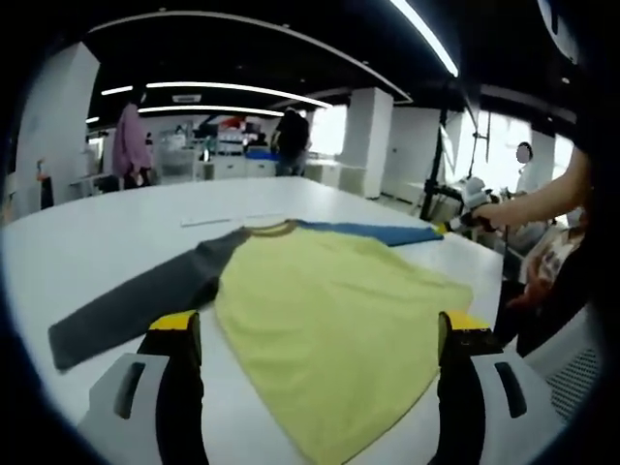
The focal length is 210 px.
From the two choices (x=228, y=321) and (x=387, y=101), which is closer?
(x=228, y=321)

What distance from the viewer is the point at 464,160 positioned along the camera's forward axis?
3.417m

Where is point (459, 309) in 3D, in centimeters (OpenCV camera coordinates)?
(21.8, 12.5, 24.4)

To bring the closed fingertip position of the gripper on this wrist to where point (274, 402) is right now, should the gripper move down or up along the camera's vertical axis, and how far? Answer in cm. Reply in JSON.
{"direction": "down", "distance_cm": 9.2}

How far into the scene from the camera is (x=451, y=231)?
1.486 ft

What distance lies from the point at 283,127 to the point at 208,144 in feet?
10.939

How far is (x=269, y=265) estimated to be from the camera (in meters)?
0.318

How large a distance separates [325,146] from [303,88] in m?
1.690

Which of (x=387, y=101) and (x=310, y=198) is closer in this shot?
(x=310, y=198)

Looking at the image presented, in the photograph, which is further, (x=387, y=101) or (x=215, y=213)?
(x=387, y=101)

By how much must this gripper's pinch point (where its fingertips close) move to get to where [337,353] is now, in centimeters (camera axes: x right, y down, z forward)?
(2.2, 7.5, 5.5)

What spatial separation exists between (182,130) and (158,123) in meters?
0.817

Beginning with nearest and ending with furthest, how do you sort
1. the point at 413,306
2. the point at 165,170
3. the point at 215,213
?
the point at 413,306 → the point at 215,213 → the point at 165,170

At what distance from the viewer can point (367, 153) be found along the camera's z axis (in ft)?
13.366

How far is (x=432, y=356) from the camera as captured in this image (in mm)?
169

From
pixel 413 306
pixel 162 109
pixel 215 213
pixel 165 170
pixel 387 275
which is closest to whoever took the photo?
pixel 413 306

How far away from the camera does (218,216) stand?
1.658ft

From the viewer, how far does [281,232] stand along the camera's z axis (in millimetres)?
443

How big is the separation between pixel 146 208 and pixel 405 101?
17.709ft

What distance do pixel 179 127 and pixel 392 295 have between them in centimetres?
609.1

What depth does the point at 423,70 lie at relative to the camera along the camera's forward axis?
253.5 cm

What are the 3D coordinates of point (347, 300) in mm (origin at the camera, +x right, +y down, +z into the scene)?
(38, 96, 260)

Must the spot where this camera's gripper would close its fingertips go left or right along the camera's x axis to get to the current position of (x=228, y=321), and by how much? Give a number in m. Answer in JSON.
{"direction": "left", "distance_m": 0.099}

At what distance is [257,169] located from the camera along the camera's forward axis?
2.375 meters

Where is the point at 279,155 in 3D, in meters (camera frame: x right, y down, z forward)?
(-0.493, -0.928, 2.469)

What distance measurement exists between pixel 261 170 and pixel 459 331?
2.579 m

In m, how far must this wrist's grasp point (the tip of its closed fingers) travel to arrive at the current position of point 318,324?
0.108
